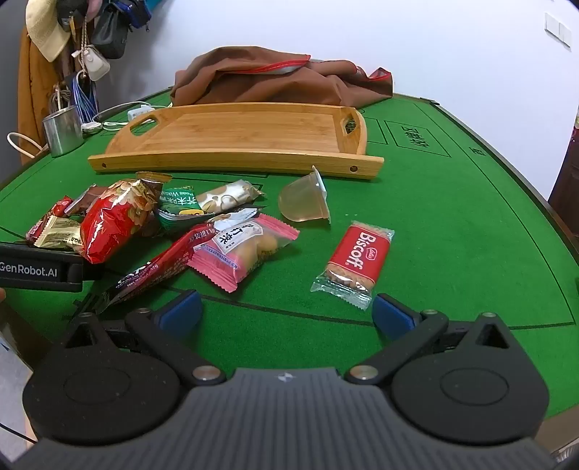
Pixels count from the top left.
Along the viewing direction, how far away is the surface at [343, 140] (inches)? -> Maybe 13.3 inches.
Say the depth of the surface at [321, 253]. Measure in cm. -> 19.8 centimeters.
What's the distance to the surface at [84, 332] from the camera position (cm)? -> Its depth is about 6.8 centimeters.
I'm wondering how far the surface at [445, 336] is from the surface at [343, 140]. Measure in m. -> It comes to 0.306 meters.
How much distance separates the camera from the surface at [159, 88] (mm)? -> It's 954 millimeters away.
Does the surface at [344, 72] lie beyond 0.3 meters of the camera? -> Yes.
